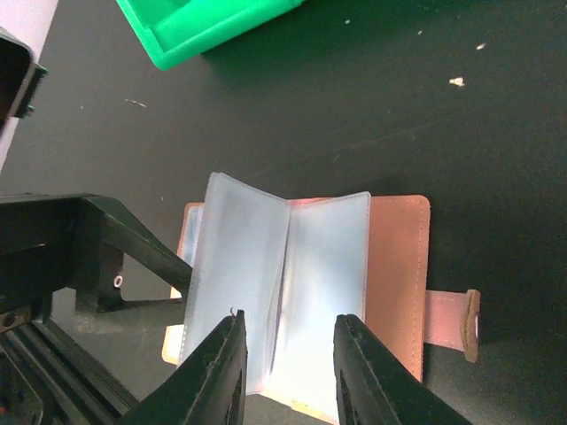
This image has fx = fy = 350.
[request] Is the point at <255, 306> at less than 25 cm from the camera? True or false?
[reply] True
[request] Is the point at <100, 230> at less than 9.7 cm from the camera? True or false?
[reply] False
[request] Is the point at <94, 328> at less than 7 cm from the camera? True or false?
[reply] False
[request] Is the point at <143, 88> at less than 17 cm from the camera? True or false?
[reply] False
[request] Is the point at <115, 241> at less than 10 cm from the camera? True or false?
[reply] False
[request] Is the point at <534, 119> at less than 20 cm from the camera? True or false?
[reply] True
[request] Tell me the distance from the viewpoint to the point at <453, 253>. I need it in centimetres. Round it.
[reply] Roughly 15 cm
